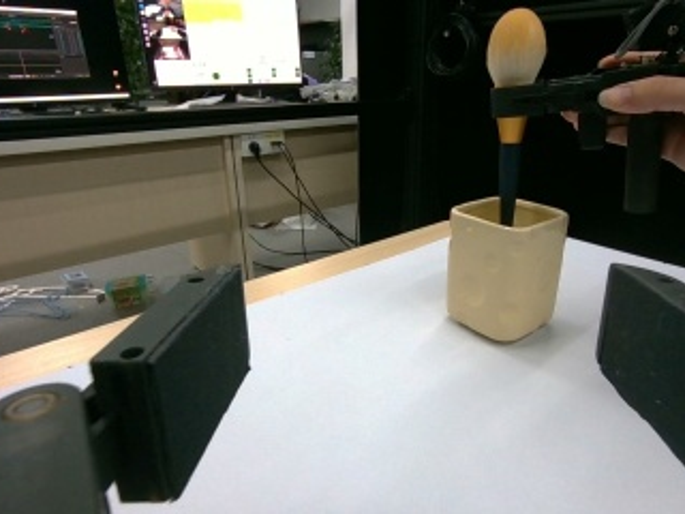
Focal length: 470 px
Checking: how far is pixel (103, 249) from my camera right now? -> 154 centimetres
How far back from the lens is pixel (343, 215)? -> 207 centimetres
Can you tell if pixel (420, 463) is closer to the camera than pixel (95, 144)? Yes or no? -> yes
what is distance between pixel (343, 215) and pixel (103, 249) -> 94 centimetres
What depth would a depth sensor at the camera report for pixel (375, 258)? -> 64 centimetres
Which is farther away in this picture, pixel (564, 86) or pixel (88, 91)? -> pixel (88, 91)
